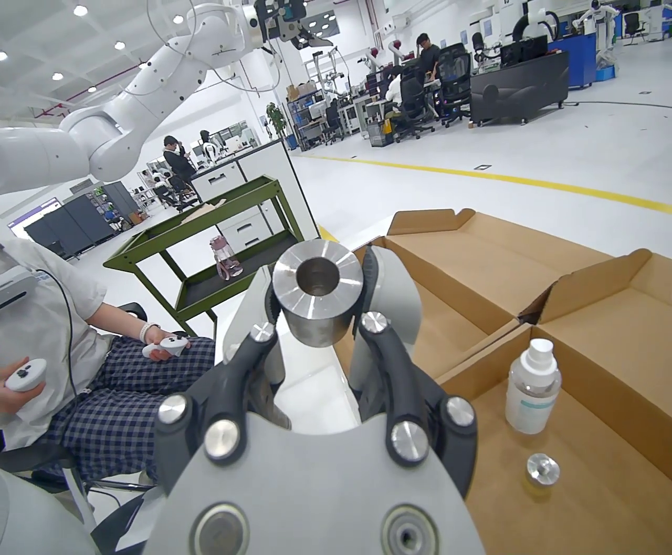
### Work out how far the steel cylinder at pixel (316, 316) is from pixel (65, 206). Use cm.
699.0 centimeters

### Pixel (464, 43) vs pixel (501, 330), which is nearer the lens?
pixel (501, 330)

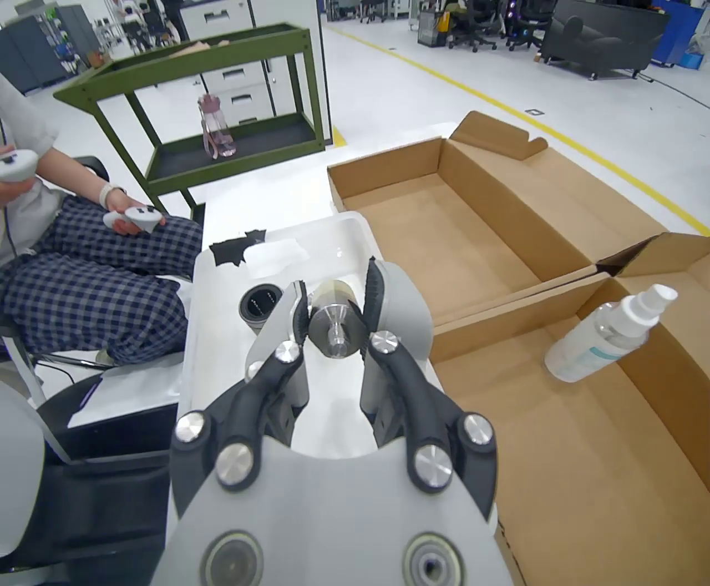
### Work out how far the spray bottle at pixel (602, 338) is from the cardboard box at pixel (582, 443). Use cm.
11.0 centimeters

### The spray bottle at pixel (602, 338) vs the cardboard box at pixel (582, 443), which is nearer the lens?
the spray bottle

